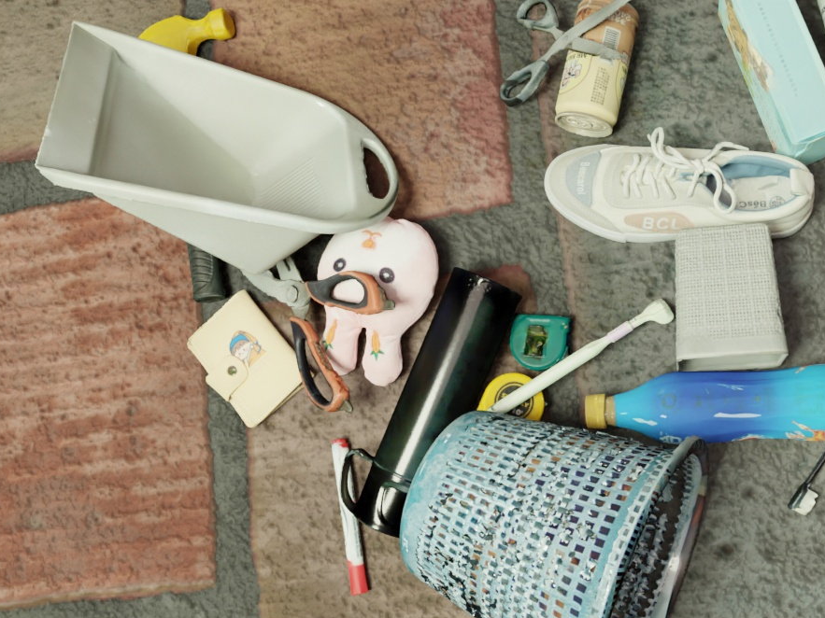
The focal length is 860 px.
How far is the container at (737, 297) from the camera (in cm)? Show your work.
Edges: (731, 225), (731, 370)
Physical span across the line of sight ≈ 12.5 cm
Span in the image = 370 − 225 = 145 px
Distance = focal length × physical span ÷ span in the image = 860 × 12.5 ÷ 145 = 74.1 cm
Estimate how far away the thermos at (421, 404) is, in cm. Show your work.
Edges: (496, 282), (361, 521)
Physical span across the line of sight ≈ 25.0 cm
Span in the image = √((496 − 361)² + (521 − 282)²) = 274 px
Distance = focal length × physical span ÷ span in the image = 860 × 25.0 ÷ 274 = 78.5 cm
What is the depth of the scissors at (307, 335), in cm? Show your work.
Edges: (267, 270), (341, 409)
Physical span across the line of sight ≈ 14.7 cm
Span in the image = √((341 − 267)² + (409 − 270)²) = 157 px
Distance = focal length × physical span ÷ span in the image = 860 × 14.7 ÷ 157 = 80.5 cm
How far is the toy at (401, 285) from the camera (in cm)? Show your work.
Edges: (385, 218), (385, 386)
Physical span across the line of sight ≈ 15.9 cm
Span in the image = 386 − 218 = 168 px
Distance = focal length × physical span ÷ span in the image = 860 × 15.9 ÷ 168 = 81.4 cm
